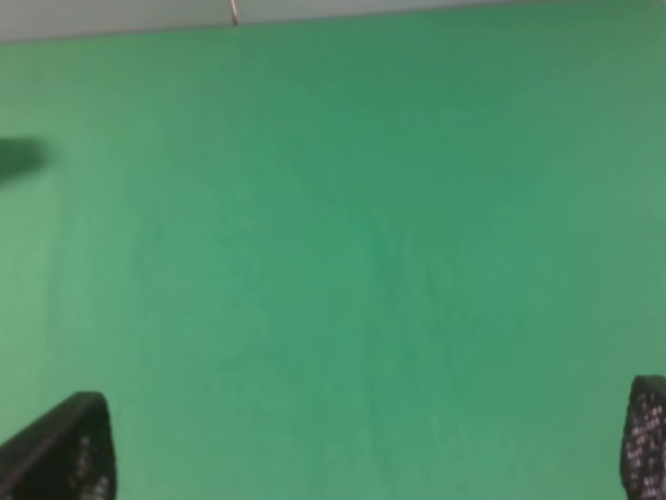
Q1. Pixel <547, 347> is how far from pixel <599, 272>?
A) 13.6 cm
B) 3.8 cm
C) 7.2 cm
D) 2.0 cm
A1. C

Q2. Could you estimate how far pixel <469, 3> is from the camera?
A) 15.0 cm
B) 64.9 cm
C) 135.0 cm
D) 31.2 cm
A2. B

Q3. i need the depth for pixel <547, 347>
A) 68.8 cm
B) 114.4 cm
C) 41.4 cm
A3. C

